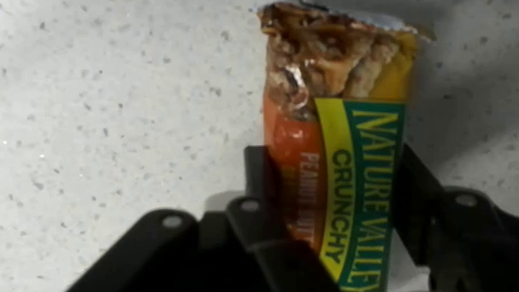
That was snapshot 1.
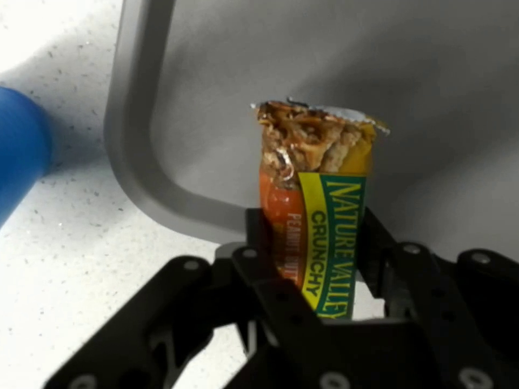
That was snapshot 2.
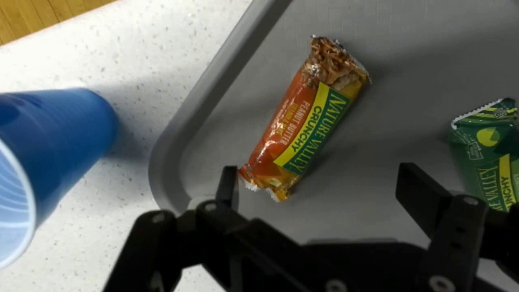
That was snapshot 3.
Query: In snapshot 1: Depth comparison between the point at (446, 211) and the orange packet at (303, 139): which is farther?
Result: orange packet at (303, 139)
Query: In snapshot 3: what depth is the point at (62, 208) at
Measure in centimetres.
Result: 26.9
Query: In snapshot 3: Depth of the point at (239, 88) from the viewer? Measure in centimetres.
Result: 22.7
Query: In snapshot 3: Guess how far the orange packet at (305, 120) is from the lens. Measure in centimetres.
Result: 20.7
